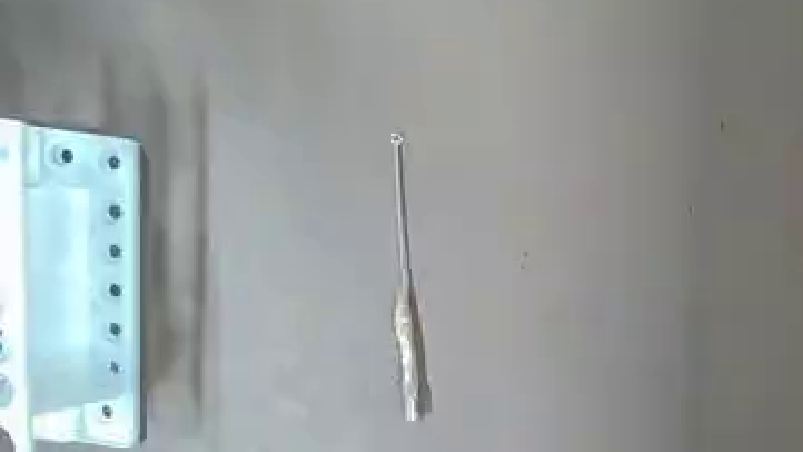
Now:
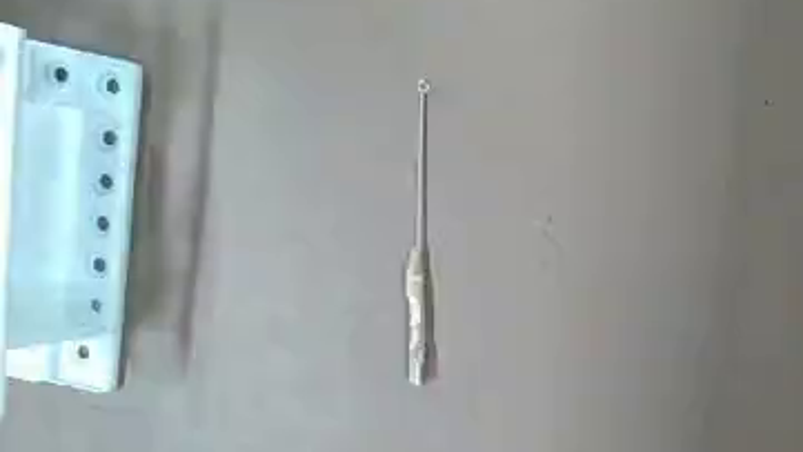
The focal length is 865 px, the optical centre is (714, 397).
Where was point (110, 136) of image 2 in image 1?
[115, 209]
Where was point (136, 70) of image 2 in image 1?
[134, 146]
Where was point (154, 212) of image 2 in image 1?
[160, 275]
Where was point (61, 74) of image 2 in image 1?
[67, 156]
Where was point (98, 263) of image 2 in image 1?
[114, 328]
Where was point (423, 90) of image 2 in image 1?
[397, 141]
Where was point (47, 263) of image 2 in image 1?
[66, 333]
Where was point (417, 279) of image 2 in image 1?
[405, 320]
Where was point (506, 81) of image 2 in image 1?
[473, 125]
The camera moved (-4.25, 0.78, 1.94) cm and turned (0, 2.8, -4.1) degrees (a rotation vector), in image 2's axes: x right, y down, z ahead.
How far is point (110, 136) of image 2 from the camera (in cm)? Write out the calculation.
Same point in image 1: (115, 209)
Lens distortion: too large to triangulate
Estimated depth ≈ 55.1 cm
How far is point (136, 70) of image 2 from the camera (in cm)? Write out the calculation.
Same point in image 1: (134, 146)
Lens distortion: small
With the camera's turn undone = (134, 146) rotated by (0, -2.8, 4.1) degrees = (91, 94)
Shift in x = 91 − 136 = -45 px
Pixels from centre = 91 − 714 = -623 px
Depth = (focal length × move right − pixels from centre × move ahead) / shift = (865 × (-4.25) − (-623) × 1.94) / (-45) = (-3676.25 − (-1208.62)) / (-45) = -2467.63 / (-45) = 54.8 cm
